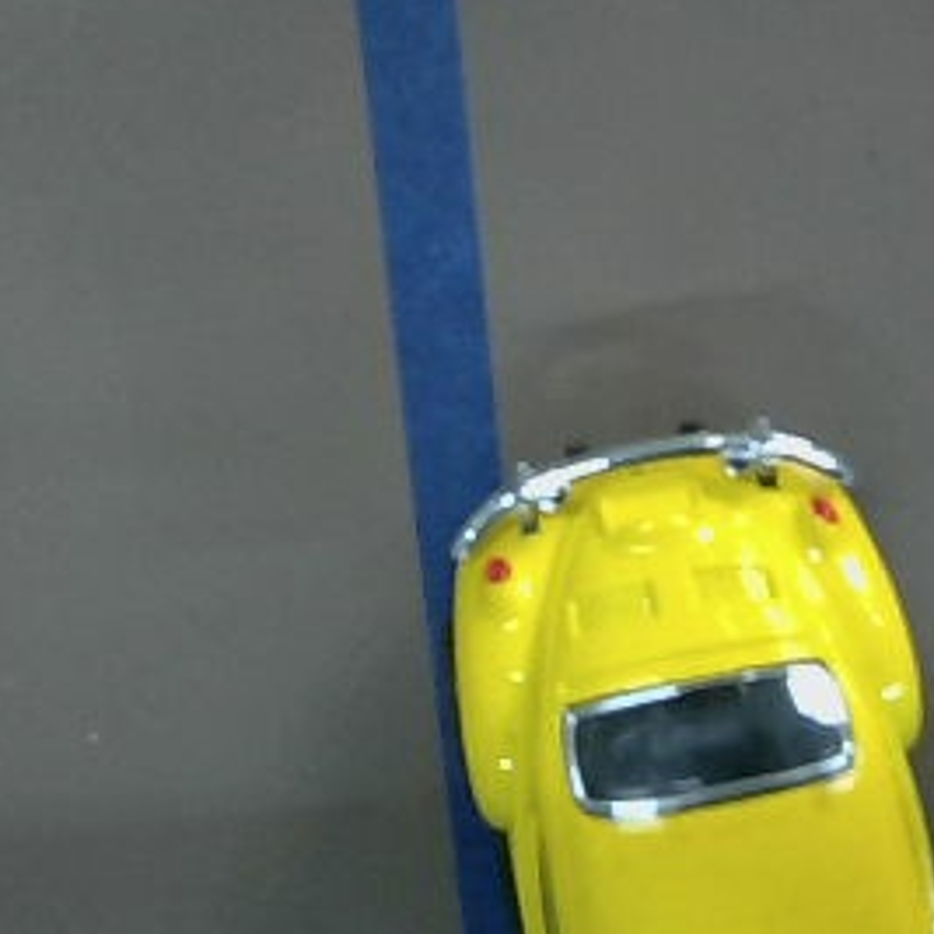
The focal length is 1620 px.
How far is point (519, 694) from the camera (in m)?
0.16
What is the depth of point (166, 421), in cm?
17.4
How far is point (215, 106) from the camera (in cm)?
16.6
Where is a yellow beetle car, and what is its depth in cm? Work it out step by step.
Position in the image: (683, 641)
Endpoints: (520, 895), (925, 836)
Apparent size = √((925 − 520)² + (895 − 836)²) = 409 px
Real size ≈ 3.9 cm
Depth = focal length × real size / apparent size = 1620 × 3.9 / 409 = 15.4 cm
